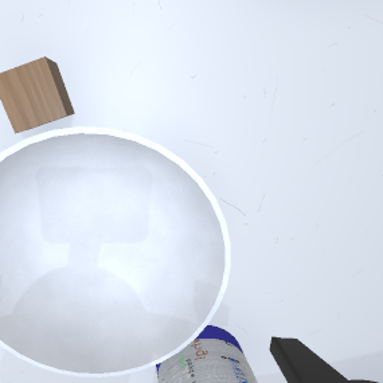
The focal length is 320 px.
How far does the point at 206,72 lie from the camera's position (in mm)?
195

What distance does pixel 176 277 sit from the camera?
0.677 ft

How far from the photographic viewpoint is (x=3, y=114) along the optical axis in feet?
0.573

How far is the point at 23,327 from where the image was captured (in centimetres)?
17.7

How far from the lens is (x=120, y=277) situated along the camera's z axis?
21.3 cm

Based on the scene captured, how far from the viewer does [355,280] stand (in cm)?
25.6

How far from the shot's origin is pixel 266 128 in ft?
0.694

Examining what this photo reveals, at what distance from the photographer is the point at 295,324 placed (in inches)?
10.15

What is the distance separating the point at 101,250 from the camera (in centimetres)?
20.6
